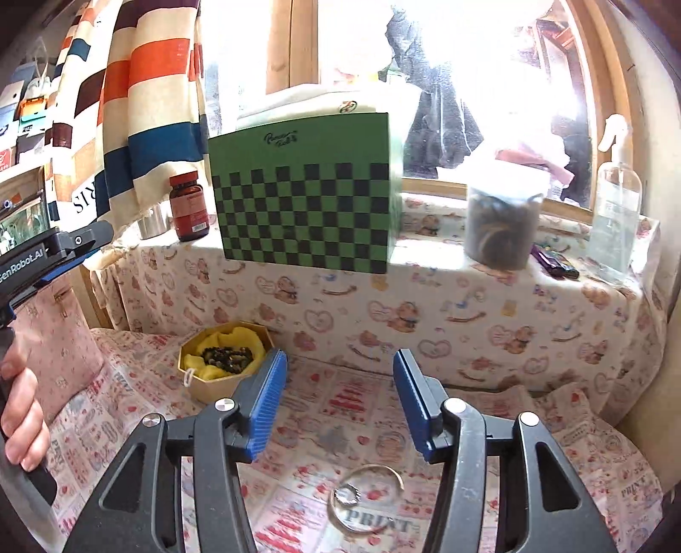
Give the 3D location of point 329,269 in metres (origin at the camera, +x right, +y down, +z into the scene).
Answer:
(-0.011, -0.017, 0.258)

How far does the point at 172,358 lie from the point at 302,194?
299mm

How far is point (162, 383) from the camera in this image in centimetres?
26.8

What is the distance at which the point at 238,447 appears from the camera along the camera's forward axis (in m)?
0.06

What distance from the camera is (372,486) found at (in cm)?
17.4

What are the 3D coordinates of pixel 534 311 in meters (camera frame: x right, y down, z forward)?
(0.193, 0.024, 0.207)

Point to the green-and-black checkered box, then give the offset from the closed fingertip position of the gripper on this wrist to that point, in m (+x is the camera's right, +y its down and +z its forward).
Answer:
[304,200], offset (-0.031, -0.108, 0.077)

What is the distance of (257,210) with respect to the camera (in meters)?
0.22

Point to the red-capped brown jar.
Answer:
(189, 206)

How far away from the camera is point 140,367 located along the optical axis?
0.979 ft

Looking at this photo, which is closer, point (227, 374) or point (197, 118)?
point (227, 374)

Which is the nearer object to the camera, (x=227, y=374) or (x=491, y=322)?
(x=491, y=322)

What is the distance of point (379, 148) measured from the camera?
169mm

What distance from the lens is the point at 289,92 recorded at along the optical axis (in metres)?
0.21

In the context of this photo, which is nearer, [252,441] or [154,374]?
[252,441]

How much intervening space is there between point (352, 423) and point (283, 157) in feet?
0.83

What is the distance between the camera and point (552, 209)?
10.92 inches

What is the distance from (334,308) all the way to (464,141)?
0.49 meters

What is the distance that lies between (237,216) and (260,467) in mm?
238

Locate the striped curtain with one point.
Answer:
(144, 85)
